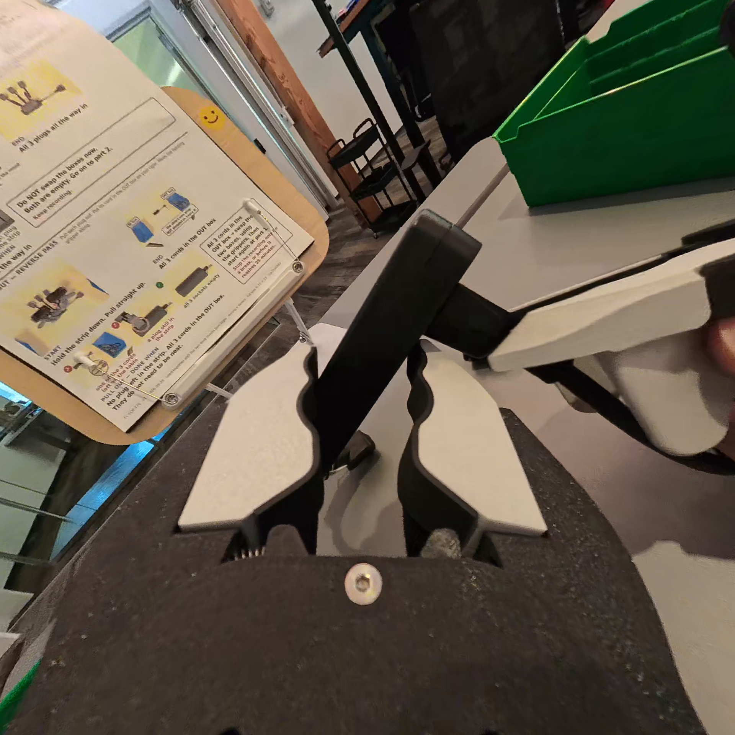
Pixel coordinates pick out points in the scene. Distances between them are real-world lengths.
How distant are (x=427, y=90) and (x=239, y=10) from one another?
1.37 meters

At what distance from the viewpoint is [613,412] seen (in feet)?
0.38

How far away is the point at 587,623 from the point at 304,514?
0.06 metres

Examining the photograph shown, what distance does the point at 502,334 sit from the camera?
0.12 meters

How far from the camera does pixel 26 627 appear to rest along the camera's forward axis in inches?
82.02

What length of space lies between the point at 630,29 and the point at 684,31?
5.4cm

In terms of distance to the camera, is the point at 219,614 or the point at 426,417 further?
the point at 426,417

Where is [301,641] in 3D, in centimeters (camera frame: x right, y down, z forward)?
(-0.9, 3.8, 4.3)

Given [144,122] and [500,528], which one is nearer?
[500,528]

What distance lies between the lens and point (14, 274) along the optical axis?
0.915 ft

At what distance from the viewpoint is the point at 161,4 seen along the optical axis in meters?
2.78

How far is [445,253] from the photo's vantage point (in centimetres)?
10.1

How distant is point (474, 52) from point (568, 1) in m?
2.47

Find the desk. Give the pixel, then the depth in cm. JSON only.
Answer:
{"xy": [596, 238], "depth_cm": 31.2}

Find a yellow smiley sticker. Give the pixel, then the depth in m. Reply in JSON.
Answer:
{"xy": [211, 117], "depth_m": 0.336}

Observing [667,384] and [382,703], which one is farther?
[667,384]

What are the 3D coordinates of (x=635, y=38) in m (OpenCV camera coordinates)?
(0.318, -0.391, 0.366)

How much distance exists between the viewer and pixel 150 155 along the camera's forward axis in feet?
1.03

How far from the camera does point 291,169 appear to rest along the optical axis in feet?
12.42
